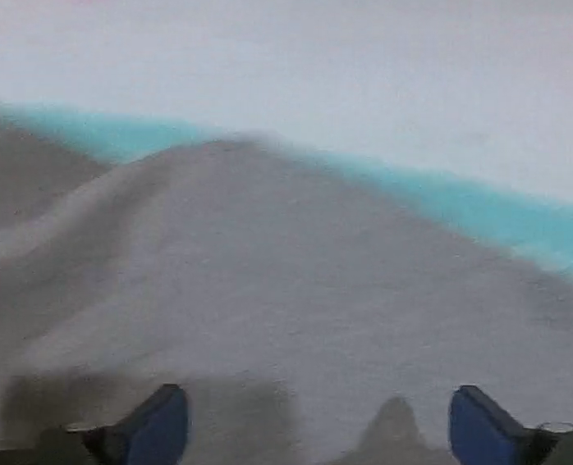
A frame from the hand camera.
Input: I'd like to know how much farther pixel [100, 88] is than pixel [523, 102] from where the camera is.
Output: 7.6 centimetres
Input: Which is at less depth: pixel [277, 345] or pixel [24, 60]?
Output: pixel [277, 345]
Input: Quick check: how far is pixel [24, 60] from pixel [245, 82]?
Output: 22.6 centimetres
Input: Report the depth value at pixel [276, 93].
Output: 38.6 centimetres
Input: Which one is farther, camera-wise: pixel [421, 319] or pixel [245, 82]?
Output: pixel [245, 82]
Input: Distance between pixel [276, 93] and pixel [100, 88] please
Output: 13.4 centimetres
